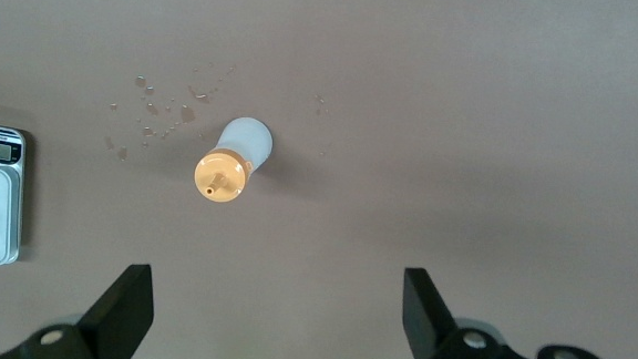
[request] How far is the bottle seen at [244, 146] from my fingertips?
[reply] 13.2 inches
